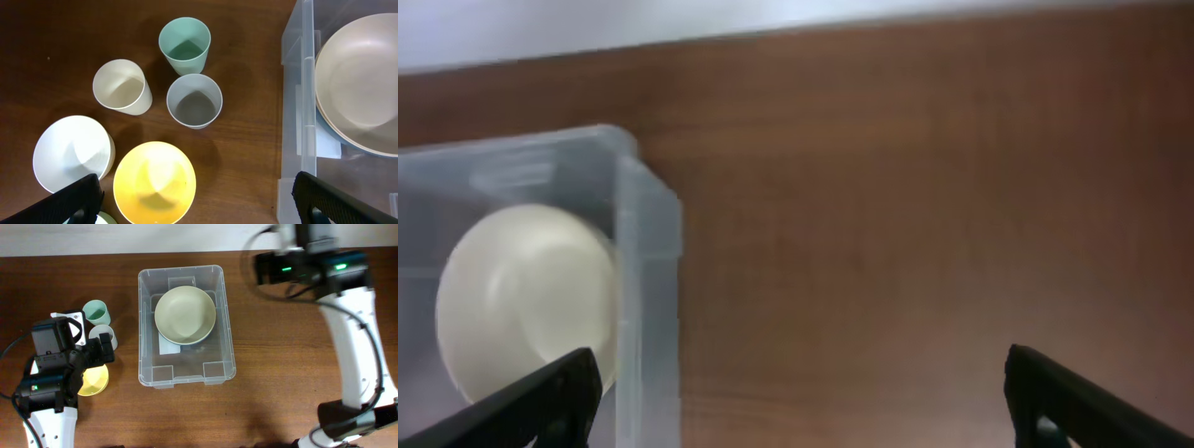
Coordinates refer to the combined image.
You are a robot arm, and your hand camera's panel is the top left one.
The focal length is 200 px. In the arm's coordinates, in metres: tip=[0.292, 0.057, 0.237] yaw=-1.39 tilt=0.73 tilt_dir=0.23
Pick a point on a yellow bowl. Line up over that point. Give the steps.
Yellow bowl: at (154, 174)
Going straight down, the gripper lands at: (205, 173)
Error right in the picture ≈ -0.085 m
Error up in the picture ≈ -0.003 m
Picture right, in the arm's axes = (cos(yaw), sin(yaw)) = (cos(-1.39), sin(-1.39)) = (0.180, -0.984)
Picture up, in the arm's axes = (-sin(yaw), cos(yaw)) = (0.984, 0.180)
Move = error right · picture right + error up · picture up = -0.085 · (0.180, -0.984) + (-0.003) · (0.984, 0.180) = (-0.018, 0.083) m
Target = tip + move = (0.292, 0.057) + (-0.018, 0.083) = (0.274, 0.140) m
Length of the move = √((-0.018)² + 0.083²) = 0.085 m
Lined up to begin with (within 0.02 m)? 0.085 ≥ 0.02, so no
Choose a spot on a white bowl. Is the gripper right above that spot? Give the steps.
White bowl: at (71, 152)
Going straight down, the gripper lands at: (205, 173)
Error right in the picture ≈ -0.233 m
Error up in the picture ≈ 0.031 m
Picture right, in the arm's axes = (cos(yaw), sin(yaw)) = (cos(-1.39), sin(-1.39)) = (0.180, -0.984)
Picture up, in the arm's axes = (-sin(yaw), cos(yaw)) = (0.984, 0.180)
Move = error right · picture right + error up · picture up = -0.233 · (0.180, -0.984) + 0.031 · (0.984, 0.180) = (-0.011, 0.235) m
Target = tip + move = (0.292, 0.057) + (-0.011, 0.235) = (0.281, 0.292) m
Length of the move = √((-0.011)² + 0.235²) = 0.235 m
Lined up (within 0.02 m)? 0.235 ≥ 0.02, so no
